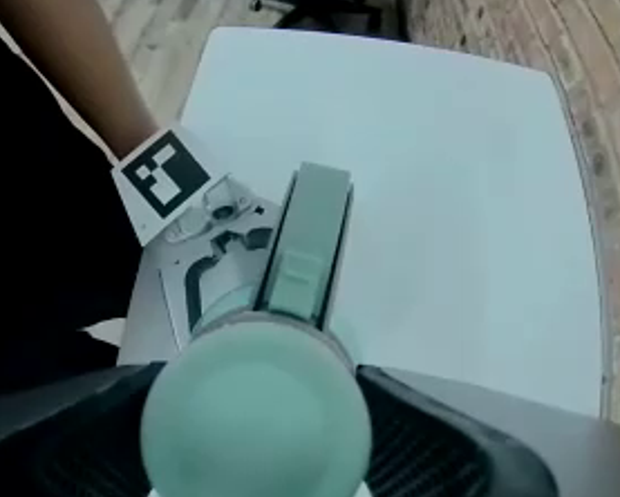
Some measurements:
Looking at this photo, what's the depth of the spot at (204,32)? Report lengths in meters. 1.384 meters
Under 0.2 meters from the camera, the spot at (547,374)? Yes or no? no
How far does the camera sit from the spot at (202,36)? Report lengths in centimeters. 137.4 centimeters
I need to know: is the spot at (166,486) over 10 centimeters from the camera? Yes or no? no
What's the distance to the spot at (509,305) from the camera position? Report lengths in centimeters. 39.5 centimeters
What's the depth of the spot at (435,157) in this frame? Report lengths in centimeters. 44.1 centimeters
